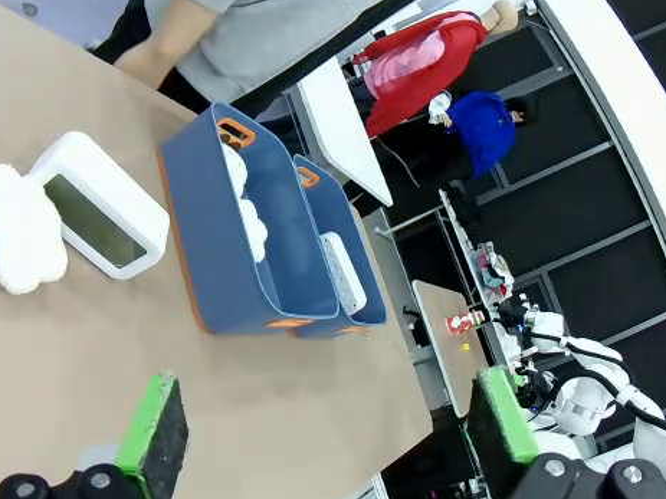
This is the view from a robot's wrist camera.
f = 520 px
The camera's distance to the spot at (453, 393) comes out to 1.97 m.
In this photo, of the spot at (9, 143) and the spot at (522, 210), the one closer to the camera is the spot at (9, 143).
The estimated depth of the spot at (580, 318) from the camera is 4.22 m.
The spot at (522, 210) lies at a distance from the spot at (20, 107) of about 4.66 m.
